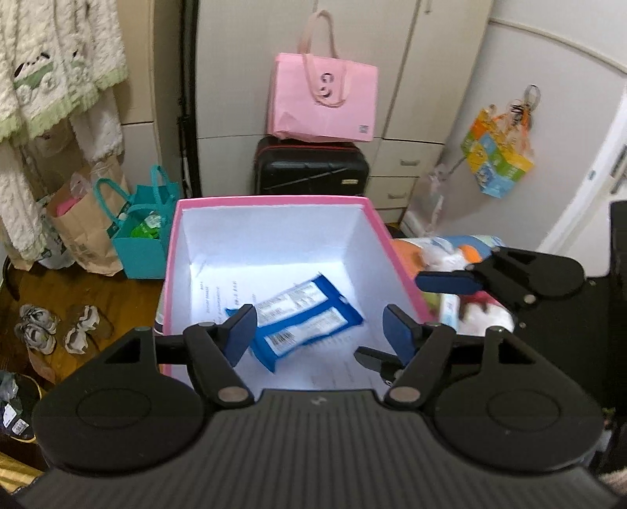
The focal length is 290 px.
### Give the pixel coordinates of the black suitcase.
x=312, y=166

### Give the pixel coordinates of a blue soft pack.
x=302, y=317

### Point to the pink tote, then give the depth in cm.
x=323, y=98, 80.4 cm

### What depth would a depth sensor at the camera report for the point at x=173, y=208? Answer in a sentence.
In camera coordinates, the point at x=173, y=208 has a depth of 88.6 cm.

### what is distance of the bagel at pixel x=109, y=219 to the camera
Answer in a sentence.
I can't spot any bagel.

